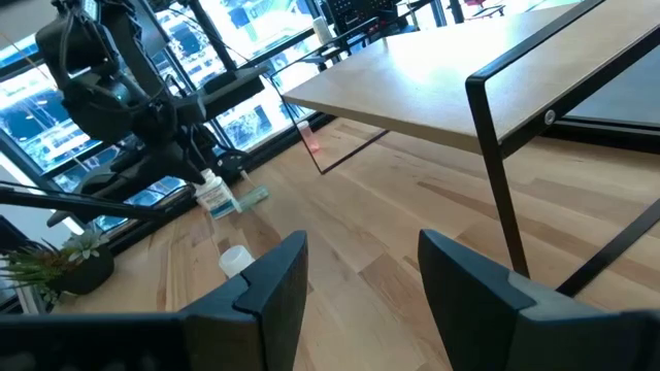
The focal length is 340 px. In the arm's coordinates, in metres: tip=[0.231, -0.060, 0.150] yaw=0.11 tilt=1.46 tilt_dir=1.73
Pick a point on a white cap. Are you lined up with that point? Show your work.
White cap: pixel (237, 258)
Spot straight below the gripper: below the picture
Offset right in the picture ≈ -0.173 m
Offset up in the picture ≈ 0.187 m
Picture right, in the arm's axes = (cos(yaw), sin(yaw)) = (cos(0.11), sin(0.11)) = (0.994, 0.110)
Picture up, in the arm's axes = (-sin(yaw), cos(yaw)) = (-0.110, 0.994)
Move = offset right * picture right + offset up * picture up = -0.173 * (0.994, 0.110) + 0.187 * (-0.110, 0.994) = (-0.193, 0.167) m
Goal = tip + move = (0.231, -0.060) + (-0.193, 0.167) = (0.038, 0.107) m
Length of the move = sqrt((-0.193)^2 + 0.167^2) = 0.255 m
Lined up (within 0.02 m)? 0.255 >= 0.02, so no
